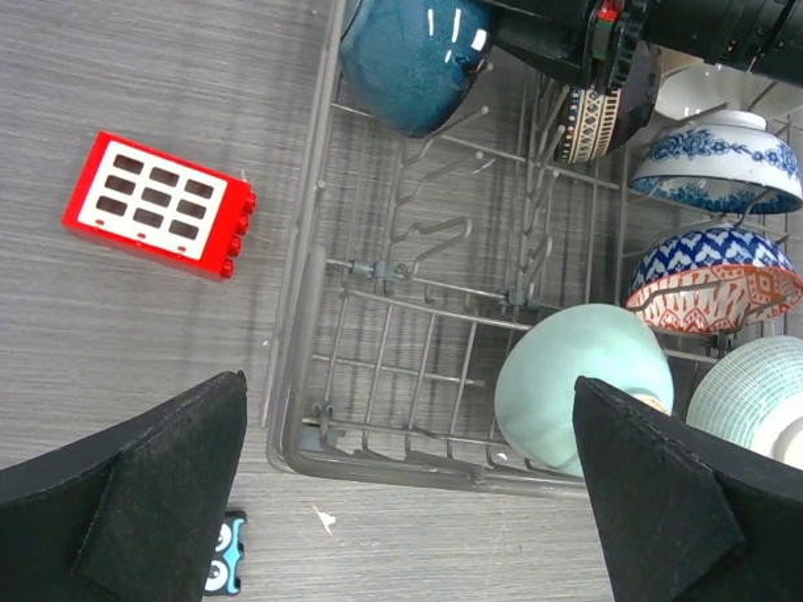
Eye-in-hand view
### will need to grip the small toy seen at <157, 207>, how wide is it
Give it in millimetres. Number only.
65

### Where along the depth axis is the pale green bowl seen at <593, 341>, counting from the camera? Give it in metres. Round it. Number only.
0.33

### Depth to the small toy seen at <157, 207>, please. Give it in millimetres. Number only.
351

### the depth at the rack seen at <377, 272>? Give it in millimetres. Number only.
364

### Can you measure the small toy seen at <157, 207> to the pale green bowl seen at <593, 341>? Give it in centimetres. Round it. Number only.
28

